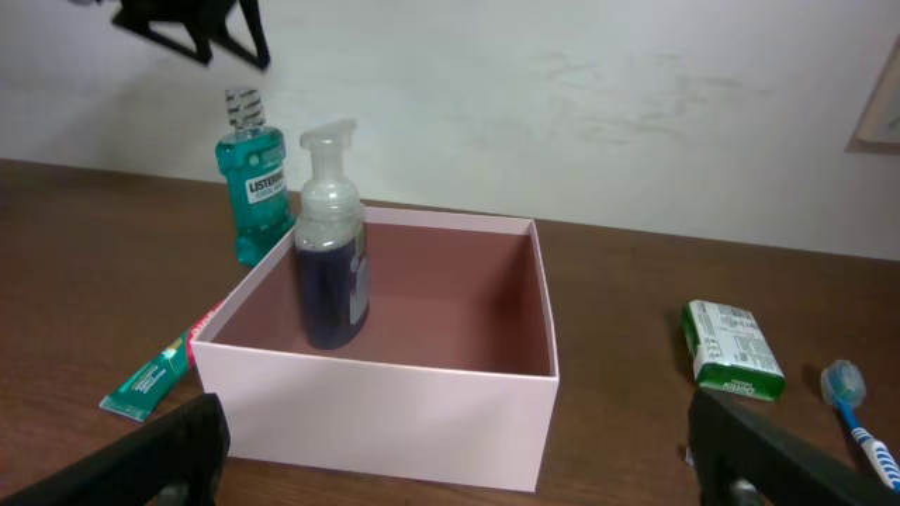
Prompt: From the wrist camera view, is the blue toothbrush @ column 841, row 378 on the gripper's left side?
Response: nope

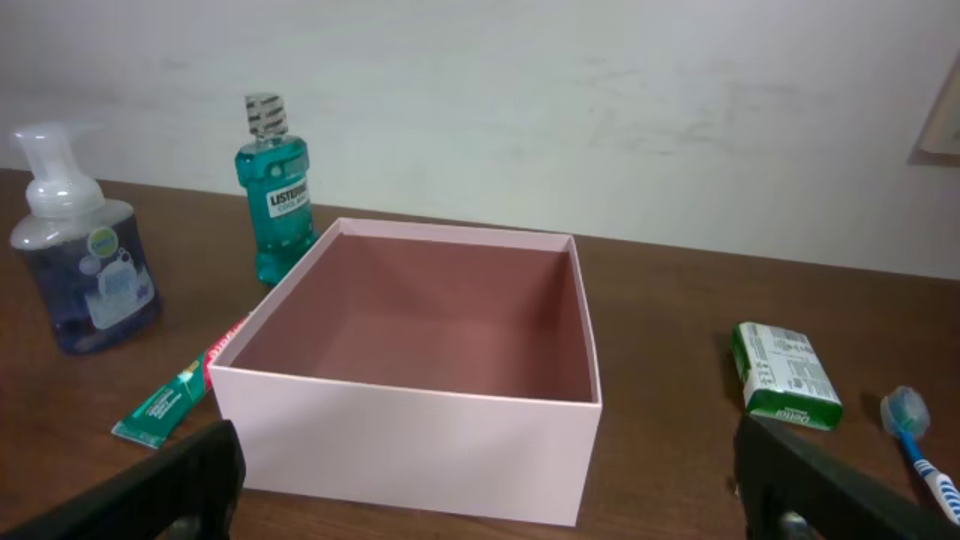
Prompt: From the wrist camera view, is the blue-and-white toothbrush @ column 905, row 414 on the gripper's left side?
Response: nope

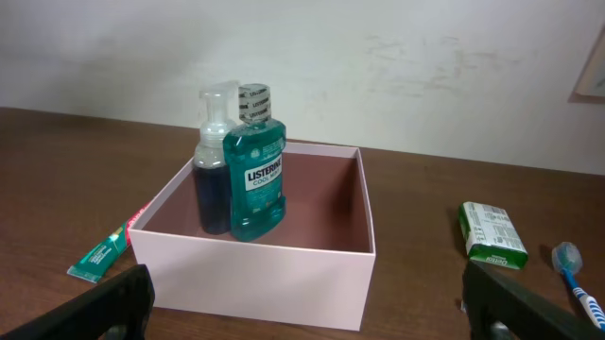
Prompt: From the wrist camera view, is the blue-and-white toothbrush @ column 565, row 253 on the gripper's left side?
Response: nope

